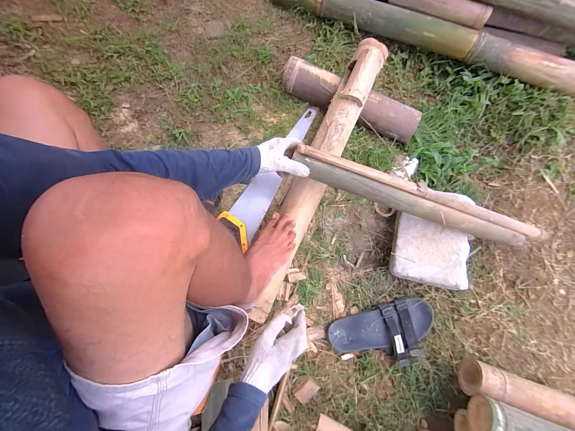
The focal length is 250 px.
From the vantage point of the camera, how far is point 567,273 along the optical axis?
65.0 cm

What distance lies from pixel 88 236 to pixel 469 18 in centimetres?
113.5

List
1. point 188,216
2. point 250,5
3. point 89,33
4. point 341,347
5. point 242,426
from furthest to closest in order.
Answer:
point 250,5 > point 89,33 > point 341,347 > point 242,426 > point 188,216

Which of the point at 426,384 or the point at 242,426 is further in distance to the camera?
the point at 426,384

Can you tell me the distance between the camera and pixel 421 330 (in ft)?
2.166

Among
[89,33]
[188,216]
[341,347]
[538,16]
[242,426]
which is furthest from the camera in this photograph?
[89,33]

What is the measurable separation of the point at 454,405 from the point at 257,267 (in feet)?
1.870

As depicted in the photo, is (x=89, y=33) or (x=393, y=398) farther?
(x=89, y=33)

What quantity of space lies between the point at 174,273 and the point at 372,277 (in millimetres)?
635

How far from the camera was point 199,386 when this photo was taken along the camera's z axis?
36.3cm

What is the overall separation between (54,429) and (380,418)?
706 mm

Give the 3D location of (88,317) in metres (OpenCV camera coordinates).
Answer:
(-0.141, 0.072, 0.180)

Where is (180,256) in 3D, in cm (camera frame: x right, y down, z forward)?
(-9.0, 3.5, 21.3)

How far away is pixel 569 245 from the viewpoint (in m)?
0.677

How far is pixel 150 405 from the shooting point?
27.8cm

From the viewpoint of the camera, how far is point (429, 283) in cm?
65.9

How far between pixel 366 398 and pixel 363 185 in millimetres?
540

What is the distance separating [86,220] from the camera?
16.7 centimetres

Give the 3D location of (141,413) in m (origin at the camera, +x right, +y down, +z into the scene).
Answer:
(-0.159, 0.215, 0.275)

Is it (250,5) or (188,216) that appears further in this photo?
(250,5)

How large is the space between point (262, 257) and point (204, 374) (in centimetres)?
26.2

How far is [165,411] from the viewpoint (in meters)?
0.307

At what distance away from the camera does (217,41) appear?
90.4 cm
